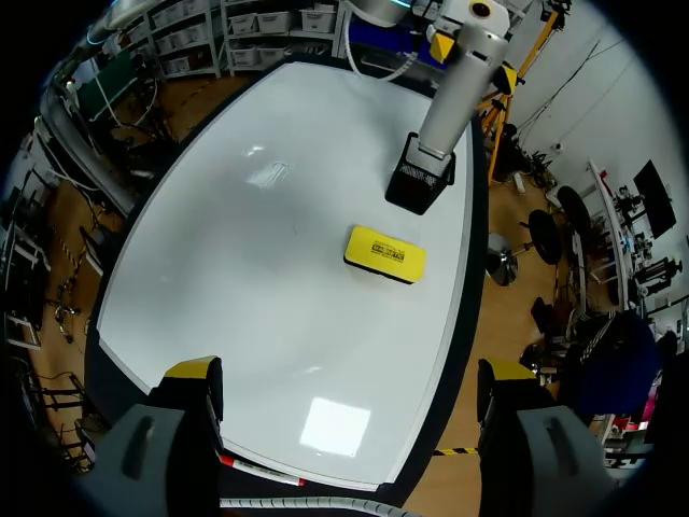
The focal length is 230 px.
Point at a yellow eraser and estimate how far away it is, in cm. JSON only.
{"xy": [374, 252], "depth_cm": 29.9}
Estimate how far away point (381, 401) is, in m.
0.266
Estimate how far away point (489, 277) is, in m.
1.262
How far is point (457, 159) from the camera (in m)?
0.423
